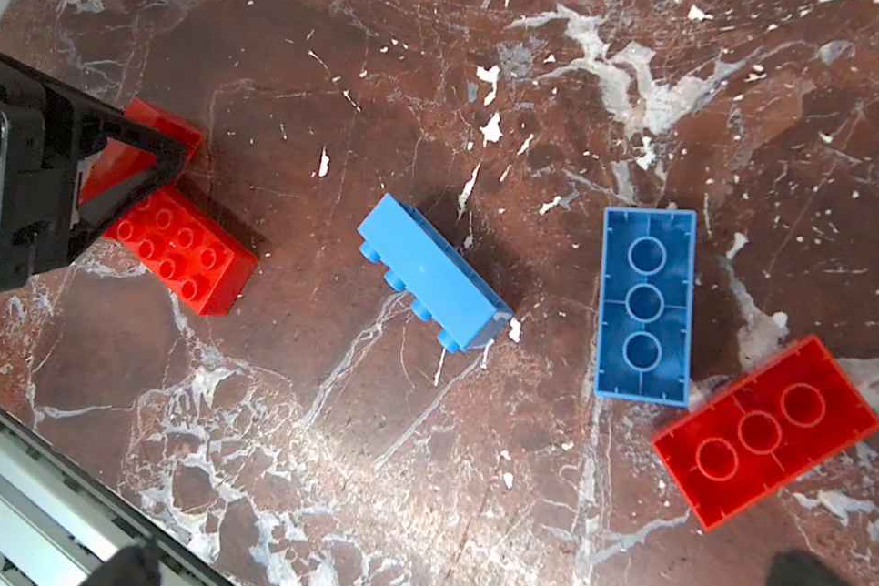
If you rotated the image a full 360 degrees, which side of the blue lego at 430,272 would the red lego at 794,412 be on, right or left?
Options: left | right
right
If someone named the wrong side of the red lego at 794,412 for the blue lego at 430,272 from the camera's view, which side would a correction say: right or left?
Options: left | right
left
